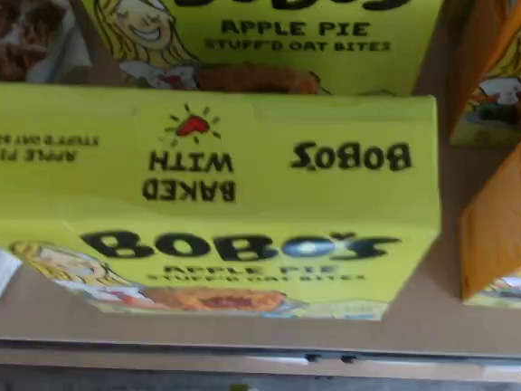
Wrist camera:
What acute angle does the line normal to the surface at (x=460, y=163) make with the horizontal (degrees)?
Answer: 90°
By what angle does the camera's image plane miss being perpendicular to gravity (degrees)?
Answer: 20°
